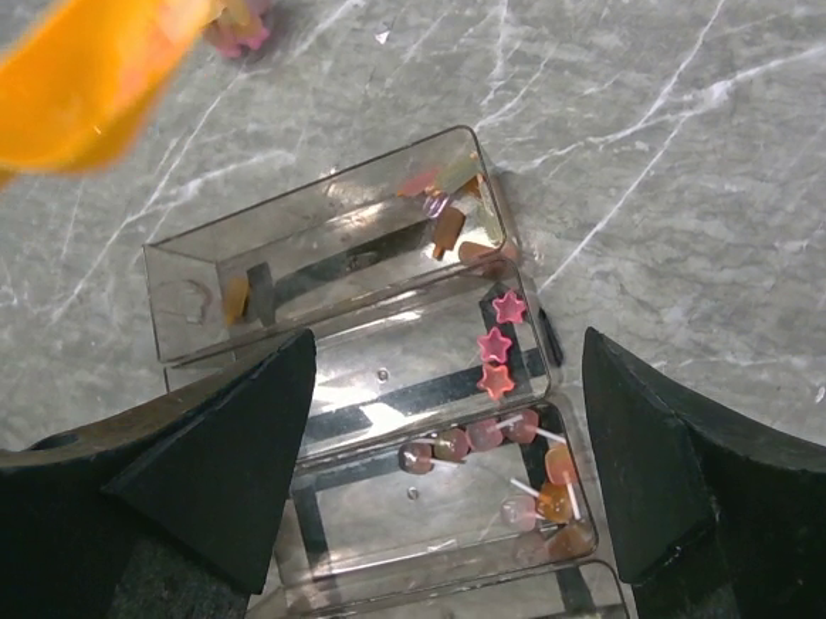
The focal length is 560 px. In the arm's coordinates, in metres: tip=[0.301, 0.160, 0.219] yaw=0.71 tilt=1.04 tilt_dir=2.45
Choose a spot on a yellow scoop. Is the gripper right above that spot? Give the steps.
Yellow scoop: at (83, 80)
Where the gripper would land: (551, 352)
Error right in the image: about -0.181 m
Error up in the image: about 0.118 m
Image right, in the arm's axes = (cos(yaw), sin(yaw)) = (cos(0.71), sin(0.71)) = (0.758, 0.652)
Image up, in the arm's axes = (-sin(yaw), cos(yaw)) = (-0.652, 0.758)
Move = error right * image right + error up * image up = -0.181 * (0.758, 0.652) + 0.118 * (-0.652, 0.758) = (-0.214, -0.029) m
New position = tip + move = (0.301, 0.160) + (-0.214, -0.029) = (0.087, 0.131) m
Length of the move = sqrt((-0.214)^2 + (-0.029)^2) = 0.216 m
Lined up (within 0.02 m)? 0.216 >= 0.02, so no
